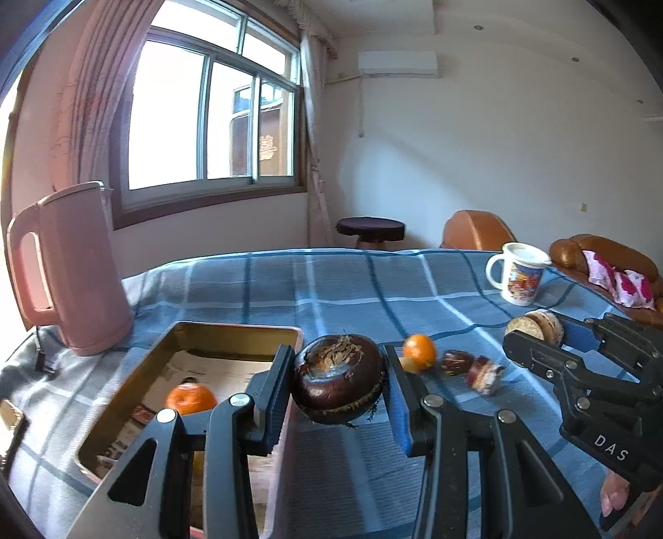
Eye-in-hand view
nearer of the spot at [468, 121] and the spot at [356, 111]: the spot at [468, 121]
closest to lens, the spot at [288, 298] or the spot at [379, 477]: the spot at [379, 477]
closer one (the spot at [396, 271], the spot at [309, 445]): the spot at [309, 445]
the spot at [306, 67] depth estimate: 1.662 m
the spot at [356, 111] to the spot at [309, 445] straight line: 2.796 m
